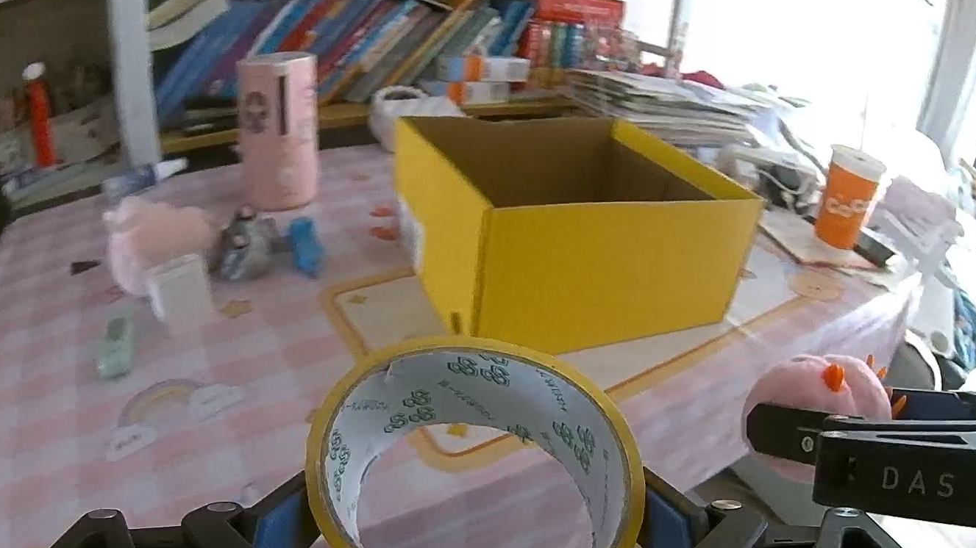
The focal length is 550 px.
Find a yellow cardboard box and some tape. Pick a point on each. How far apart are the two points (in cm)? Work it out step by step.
Yellow cardboard box: pixel (575, 233), depth ~ 33.5 cm
Tape: pixel (513, 389), depth ~ 15.3 cm
Gap across the image ~ 9.6 cm
Depth gap = 33.5 - 15.3 = 18.2 cm
Straight-line distance = sqrt(gap across the image**2 + depth gap**2) = sqrt(9.6**2 + 18.2**2) = 20.6 cm
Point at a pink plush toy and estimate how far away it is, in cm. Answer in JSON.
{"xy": [145, 233], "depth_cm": 37.2}
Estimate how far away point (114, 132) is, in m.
0.687
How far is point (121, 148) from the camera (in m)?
0.708
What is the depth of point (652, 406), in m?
0.362
